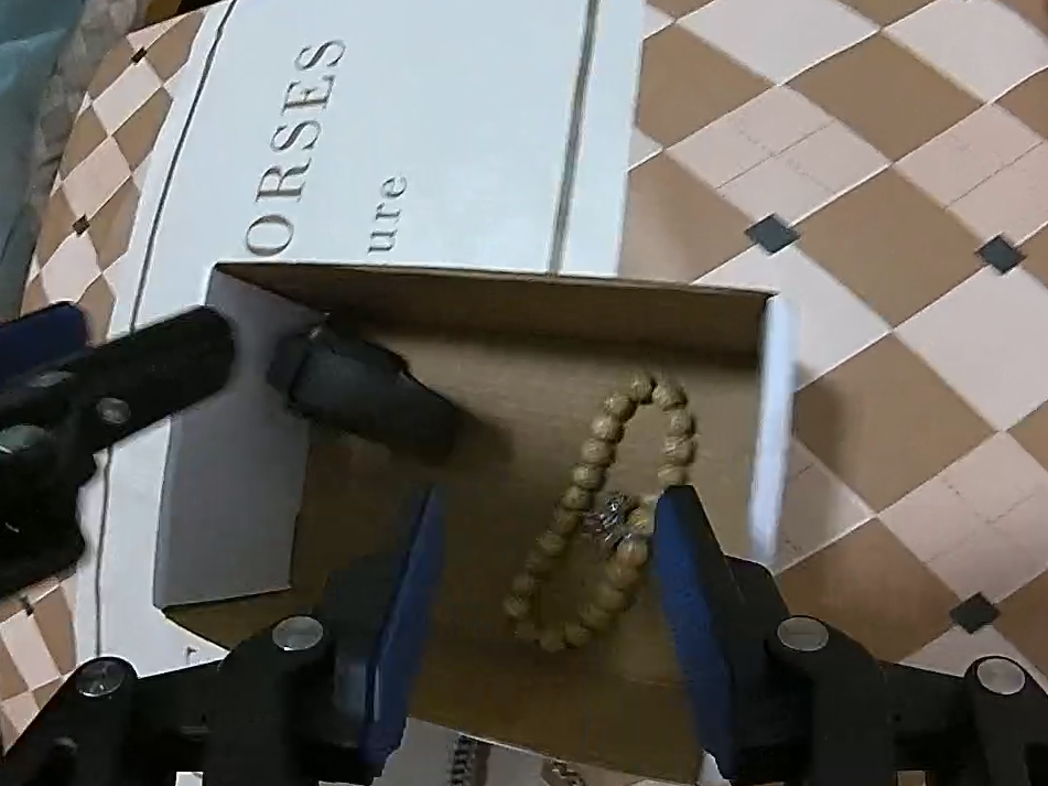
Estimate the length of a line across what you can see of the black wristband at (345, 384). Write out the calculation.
Real size ~ 7.1 cm
Opposite edges: (274, 347), (458, 443)
Size in pixels = sqrt((458 - 274)**2 + (443 - 347)**2) = 208 px
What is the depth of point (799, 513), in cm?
20.0
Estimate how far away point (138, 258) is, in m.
0.317
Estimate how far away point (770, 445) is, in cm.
14.1
